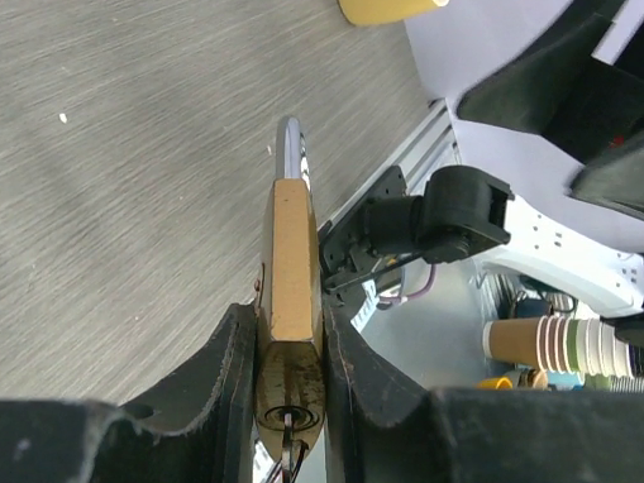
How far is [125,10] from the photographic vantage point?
334 millimetres

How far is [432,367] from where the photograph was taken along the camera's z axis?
68.8 cm

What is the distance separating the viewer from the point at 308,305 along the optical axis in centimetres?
10.8

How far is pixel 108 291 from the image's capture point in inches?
12.27

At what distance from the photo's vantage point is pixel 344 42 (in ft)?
1.821

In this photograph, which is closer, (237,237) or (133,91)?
(133,91)

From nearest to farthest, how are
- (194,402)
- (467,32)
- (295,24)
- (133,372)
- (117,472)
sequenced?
1. (117,472)
2. (194,402)
3. (133,372)
4. (295,24)
5. (467,32)

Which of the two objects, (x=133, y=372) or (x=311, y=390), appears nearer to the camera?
(x=311, y=390)

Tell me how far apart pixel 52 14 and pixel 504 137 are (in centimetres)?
64.5

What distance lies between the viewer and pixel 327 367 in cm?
11.1

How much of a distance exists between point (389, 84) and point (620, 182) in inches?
18.13

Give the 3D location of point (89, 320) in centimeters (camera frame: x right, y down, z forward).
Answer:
(-14.5, 4.9, 30.0)

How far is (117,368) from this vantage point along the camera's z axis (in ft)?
1.028

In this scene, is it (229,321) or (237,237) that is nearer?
(229,321)

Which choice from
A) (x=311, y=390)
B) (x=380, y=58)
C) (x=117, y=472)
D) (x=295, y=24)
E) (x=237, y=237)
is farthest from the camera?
(x=380, y=58)

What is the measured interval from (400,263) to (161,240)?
25.9 centimetres

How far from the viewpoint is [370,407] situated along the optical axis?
0.071 meters

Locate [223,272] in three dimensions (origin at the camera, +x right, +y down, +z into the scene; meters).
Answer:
(-0.079, 0.025, 0.392)

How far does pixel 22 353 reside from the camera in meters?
0.268

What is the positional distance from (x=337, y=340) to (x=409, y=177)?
0.578 meters

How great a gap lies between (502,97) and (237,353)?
0.220m

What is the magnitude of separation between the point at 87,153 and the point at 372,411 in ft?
0.967

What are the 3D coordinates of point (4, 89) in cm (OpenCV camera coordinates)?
(-17.7, -8.5, 26.9)
